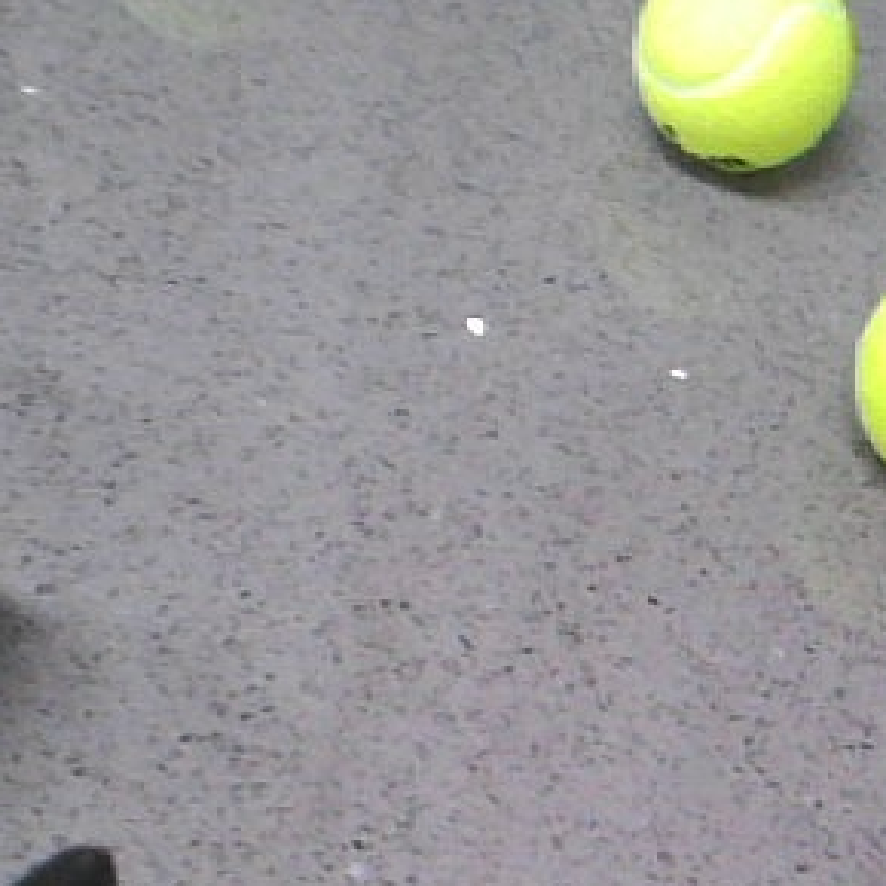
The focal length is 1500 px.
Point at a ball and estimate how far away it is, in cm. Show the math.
Position in the image: (743, 50)
Edges: (637, 54), (853, 54)
Span in the image = 853 - 637 = 216 px
True span ≈ 6.6 cm
Depth = focal length * true span / span in the image = 1500 * 6.6 / 216 = 45.8 cm
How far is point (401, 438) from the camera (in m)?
0.39
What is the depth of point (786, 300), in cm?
45.5
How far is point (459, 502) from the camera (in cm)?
38.2
